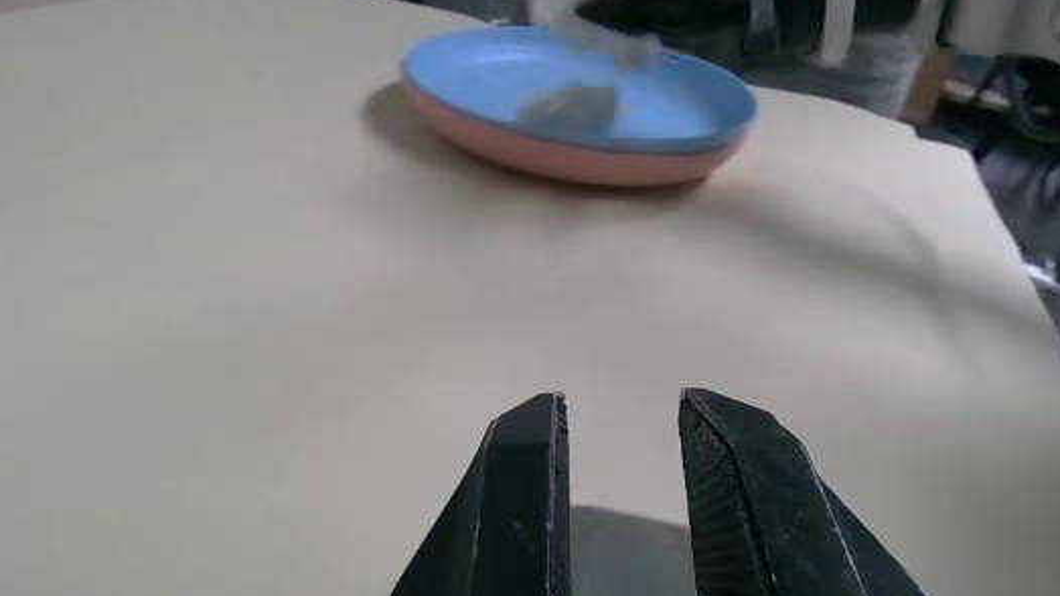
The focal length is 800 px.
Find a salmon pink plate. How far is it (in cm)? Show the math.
Position in the image: (550, 144)
Opposite edges: (400, 72), (746, 133)
Size in pixels = √((746 - 400)² + (133 - 72)²) = 351 px
Real size ≈ 17.4 cm
Distance = focal length · real size / size in pixels = 800 · 17.4 / 351 = 39.7 cm
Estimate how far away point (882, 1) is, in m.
0.316
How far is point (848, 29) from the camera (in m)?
0.314
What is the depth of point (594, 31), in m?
0.340
